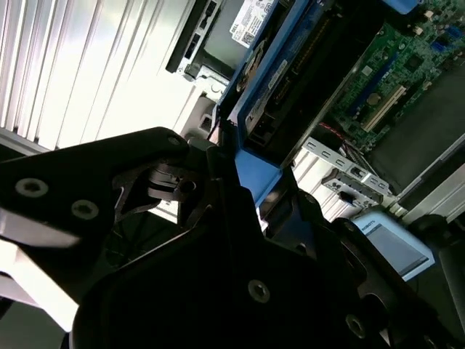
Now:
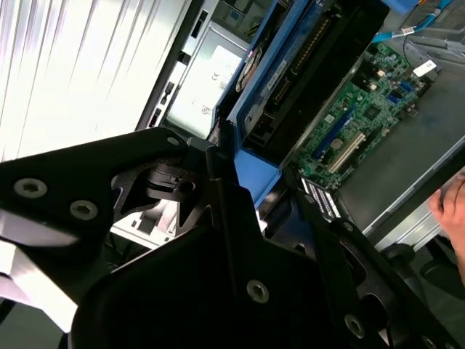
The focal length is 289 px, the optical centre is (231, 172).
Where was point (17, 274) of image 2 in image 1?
on the gripper
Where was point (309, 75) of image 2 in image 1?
moved
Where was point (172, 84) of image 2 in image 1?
[214, 2]
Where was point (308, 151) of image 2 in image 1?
[342, 108]
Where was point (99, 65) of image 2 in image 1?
[120, 10]
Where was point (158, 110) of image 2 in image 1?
[197, 35]
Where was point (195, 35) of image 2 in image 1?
out of view
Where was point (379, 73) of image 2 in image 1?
[427, 13]
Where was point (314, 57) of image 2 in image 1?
moved
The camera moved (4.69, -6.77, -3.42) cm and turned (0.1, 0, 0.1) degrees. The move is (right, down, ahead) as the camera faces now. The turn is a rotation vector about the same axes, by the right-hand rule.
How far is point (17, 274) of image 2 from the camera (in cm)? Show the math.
Same point in image 1: it moves with the camera, so can't triangulate
Depth ≈ 6.6 cm
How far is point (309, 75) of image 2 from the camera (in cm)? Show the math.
Same point in image 1: it moved, so can't triangulate
Depth ≈ 12.3 cm
